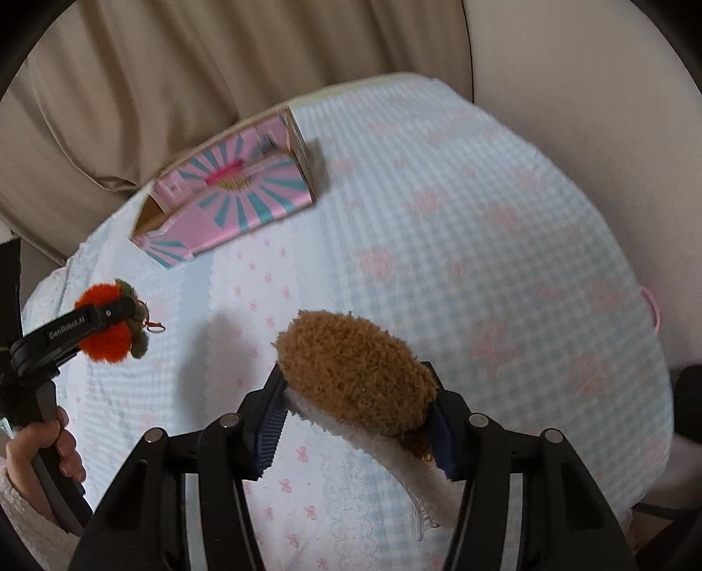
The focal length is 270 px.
Give me the depth of the spot at (560,171). Answer: 26.5 cm
Camera-to-spot at (300,324) range? Answer: 10.1 cm
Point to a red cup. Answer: Red cup not visible
checking depth order, the box or the spot at (255,127) nearer the camera? Answer: The box
